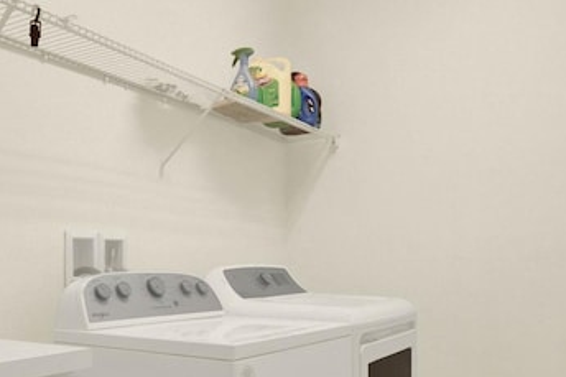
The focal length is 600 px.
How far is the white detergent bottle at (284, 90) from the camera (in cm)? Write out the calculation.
Opposite edges: (279, 56), (279, 113)
True span ~ 21.7 cm
Apparent span = 113 - 56 = 57 px
Depth = focal length * true span / apparent span = 600 * 21.7 / 57 = 228.4 cm
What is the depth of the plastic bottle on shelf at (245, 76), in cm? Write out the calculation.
Opposite edges: (244, 47), (249, 98)
True span ~ 18.7 cm
Apparent span = sqrt((249 - 244)**2 + (98 - 47)**2) = 51 px
Depth = focal length * true span / apparent span = 600 * 18.7 / 51 = 220.0 cm
